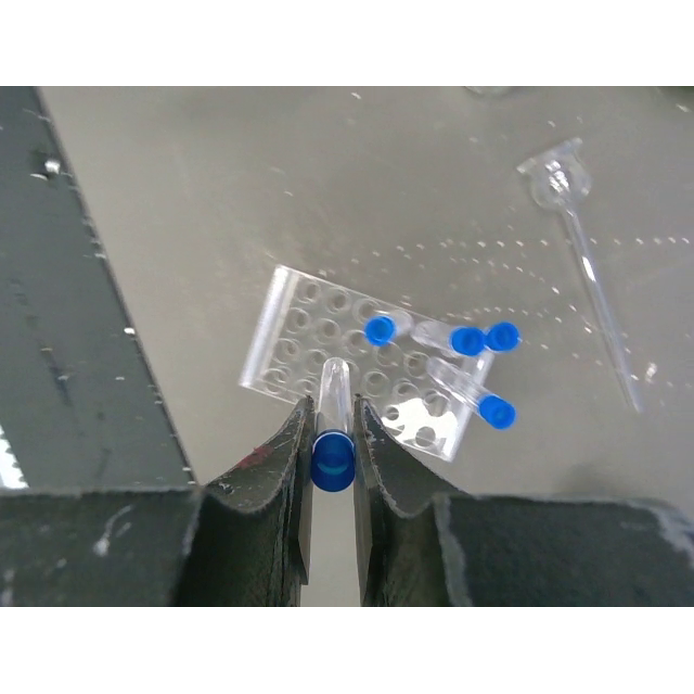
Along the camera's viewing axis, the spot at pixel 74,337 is 28.5cm out.
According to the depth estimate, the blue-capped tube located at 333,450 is 12.4cm from the camera.
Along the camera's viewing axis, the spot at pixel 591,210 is 26.2cm out.
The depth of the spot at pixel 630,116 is 25.6cm.
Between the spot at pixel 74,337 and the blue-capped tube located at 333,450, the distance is 24.5cm.
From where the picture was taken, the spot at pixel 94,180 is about 27.6cm away.
